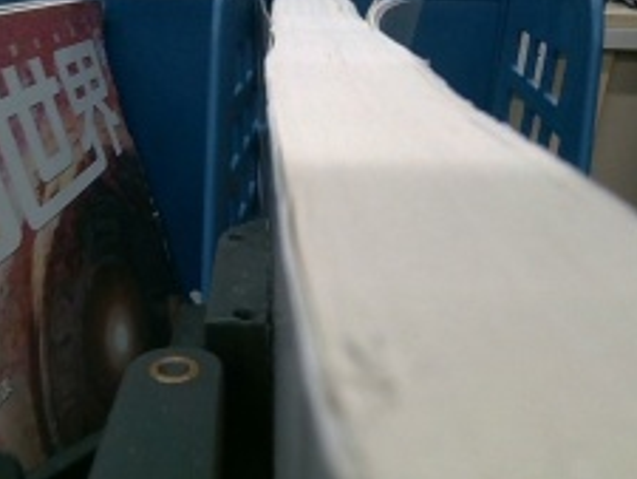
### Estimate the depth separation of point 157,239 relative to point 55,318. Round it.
3 inches

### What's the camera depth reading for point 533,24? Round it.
7 inches

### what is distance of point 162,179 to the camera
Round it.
10 inches

